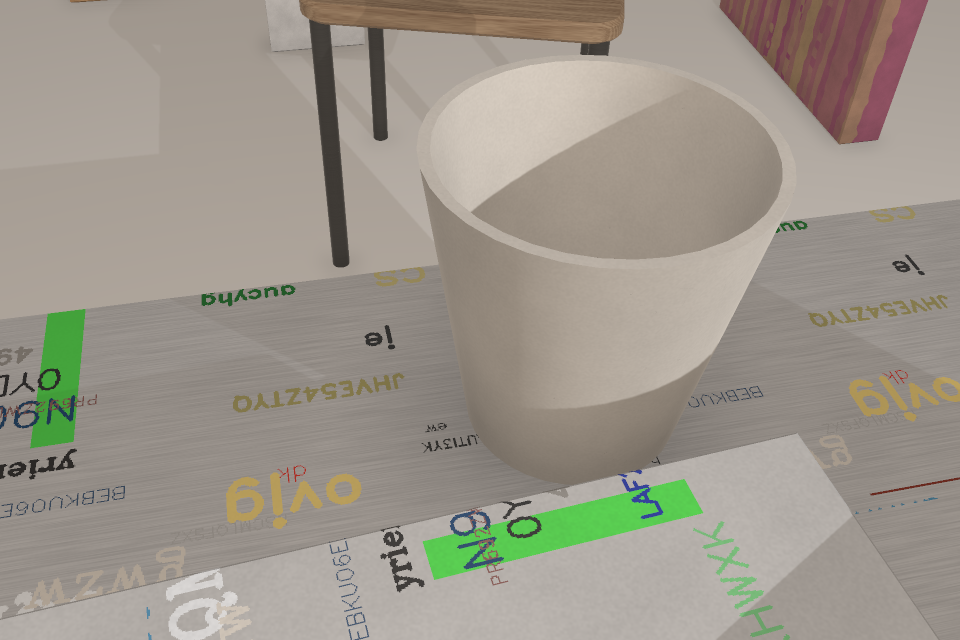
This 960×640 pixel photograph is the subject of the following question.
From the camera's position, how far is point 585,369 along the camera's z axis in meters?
0.218

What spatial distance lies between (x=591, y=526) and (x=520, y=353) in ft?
0.200

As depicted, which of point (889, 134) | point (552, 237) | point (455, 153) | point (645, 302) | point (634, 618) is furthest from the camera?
point (889, 134)

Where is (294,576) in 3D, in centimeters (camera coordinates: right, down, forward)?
(-3.0, 4.2, 15.9)

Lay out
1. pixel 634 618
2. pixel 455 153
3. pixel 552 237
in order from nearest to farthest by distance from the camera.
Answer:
pixel 634 618 → pixel 455 153 → pixel 552 237

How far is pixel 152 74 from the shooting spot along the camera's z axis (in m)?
2.047

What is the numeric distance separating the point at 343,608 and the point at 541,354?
0.081 m

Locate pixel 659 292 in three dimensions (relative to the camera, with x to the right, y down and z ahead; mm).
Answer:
(36, -6, 198)

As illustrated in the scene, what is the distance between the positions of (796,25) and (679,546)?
2051 mm

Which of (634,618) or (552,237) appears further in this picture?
(552,237)

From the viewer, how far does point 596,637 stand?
15.3cm

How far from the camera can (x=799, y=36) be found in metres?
2.008

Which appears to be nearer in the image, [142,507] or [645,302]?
[645,302]

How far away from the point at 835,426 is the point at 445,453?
0.111 meters

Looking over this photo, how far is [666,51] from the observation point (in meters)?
2.182

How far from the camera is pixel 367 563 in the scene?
0.161m

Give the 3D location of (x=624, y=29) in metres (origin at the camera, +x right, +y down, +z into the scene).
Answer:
(0.332, -0.667, 2.252)

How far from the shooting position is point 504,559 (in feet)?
0.534

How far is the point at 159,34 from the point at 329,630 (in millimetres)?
2240

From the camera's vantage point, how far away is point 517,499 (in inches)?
6.76

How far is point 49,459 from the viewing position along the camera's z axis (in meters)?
0.261

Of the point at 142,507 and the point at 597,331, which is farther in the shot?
the point at 142,507

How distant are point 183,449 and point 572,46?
204.7cm
